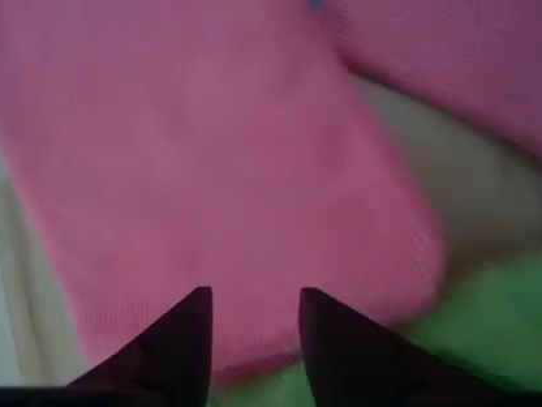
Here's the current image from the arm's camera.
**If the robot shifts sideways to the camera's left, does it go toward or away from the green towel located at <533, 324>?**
away from

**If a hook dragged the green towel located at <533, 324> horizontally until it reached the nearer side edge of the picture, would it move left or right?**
right

